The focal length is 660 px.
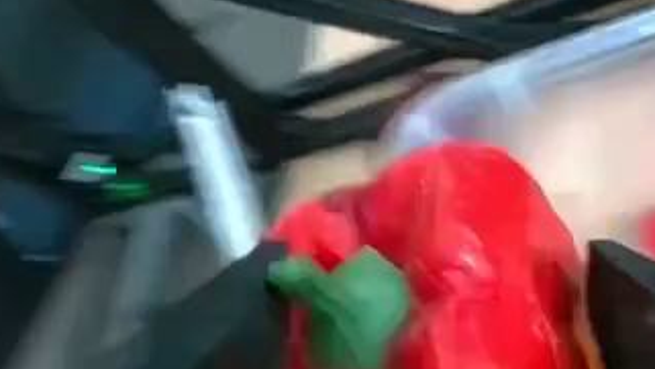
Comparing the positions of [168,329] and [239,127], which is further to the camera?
[239,127]

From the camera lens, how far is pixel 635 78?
38.8 centimetres

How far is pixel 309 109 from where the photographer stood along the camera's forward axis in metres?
0.550

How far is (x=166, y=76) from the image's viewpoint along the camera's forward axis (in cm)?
47.7

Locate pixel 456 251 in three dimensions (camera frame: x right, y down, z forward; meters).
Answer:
(0.020, 0.010, 0.099)

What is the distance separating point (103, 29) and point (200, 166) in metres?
0.116

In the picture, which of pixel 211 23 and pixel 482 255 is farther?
pixel 211 23

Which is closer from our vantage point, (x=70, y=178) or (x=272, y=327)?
(x=272, y=327)

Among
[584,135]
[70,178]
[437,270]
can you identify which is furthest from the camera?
[70,178]

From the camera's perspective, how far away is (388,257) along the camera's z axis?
108mm

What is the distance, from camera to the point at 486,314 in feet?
0.310

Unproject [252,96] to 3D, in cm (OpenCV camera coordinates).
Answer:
(-5.5, -6.6, 50.2)

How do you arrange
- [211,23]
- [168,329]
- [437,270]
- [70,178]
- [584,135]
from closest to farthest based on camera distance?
[168,329], [437,270], [584,135], [211,23], [70,178]

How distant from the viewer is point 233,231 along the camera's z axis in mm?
493

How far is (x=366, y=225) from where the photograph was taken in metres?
0.114

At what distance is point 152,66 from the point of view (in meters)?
0.471

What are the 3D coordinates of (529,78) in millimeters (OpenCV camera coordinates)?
(83, -43, 261)

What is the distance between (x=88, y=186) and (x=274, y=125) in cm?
26.1

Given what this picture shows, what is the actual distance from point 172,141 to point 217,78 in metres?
0.195

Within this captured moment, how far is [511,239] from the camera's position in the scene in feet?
0.336

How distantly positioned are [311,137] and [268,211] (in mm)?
67

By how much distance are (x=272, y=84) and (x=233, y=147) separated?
0.066 meters
